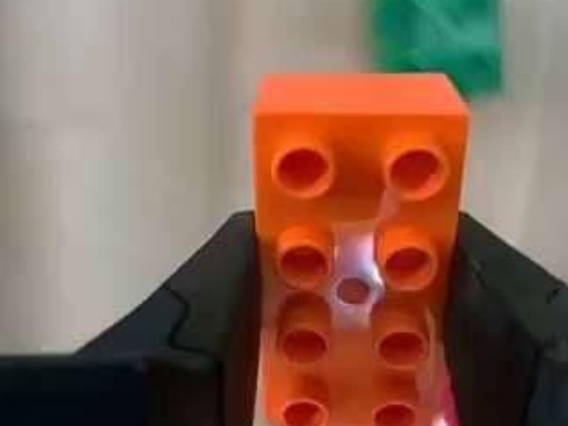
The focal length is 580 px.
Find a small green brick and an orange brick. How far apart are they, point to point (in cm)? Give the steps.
Small green brick: at (439, 29), depth: about 14.5 cm
Orange brick: at (358, 256), depth: about 9.2 cm
Difference across the image: about 5.3 cm
Depth difference = 14.5 - 9.2 = 5.3 cm
Distance = sqrt(difference across the image^2 + depth difference^2) = sqrt(5.3^2 + 5.3^2) = 7.5 cm
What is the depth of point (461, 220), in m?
0.097
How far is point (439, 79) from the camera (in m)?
0.094
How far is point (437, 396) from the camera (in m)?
0.099
